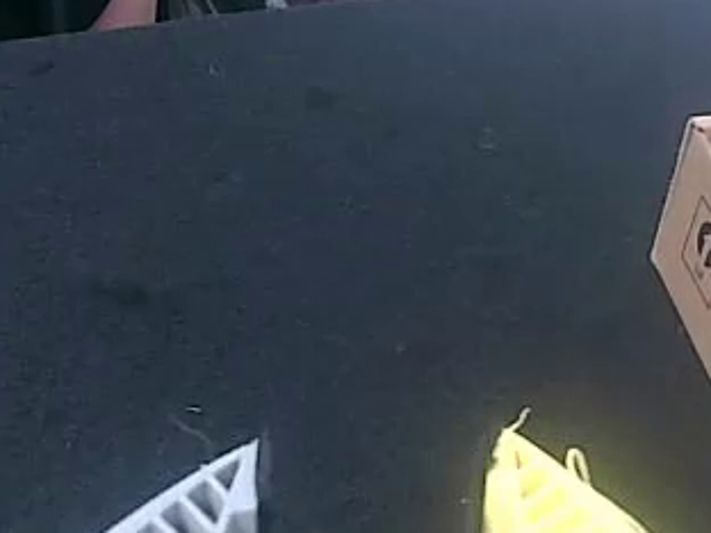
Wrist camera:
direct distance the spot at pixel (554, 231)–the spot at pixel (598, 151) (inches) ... 2.2
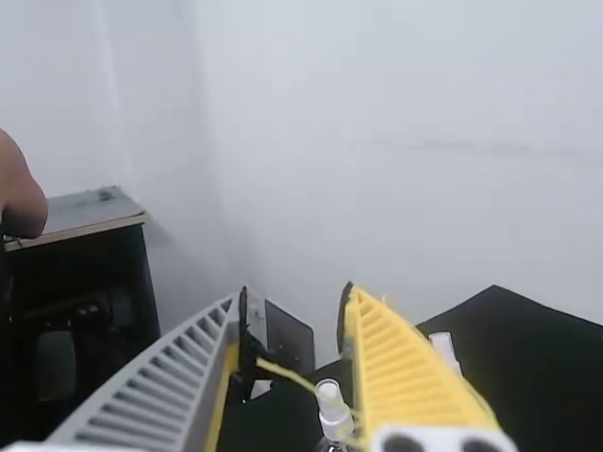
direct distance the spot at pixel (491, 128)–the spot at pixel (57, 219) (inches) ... 50.7
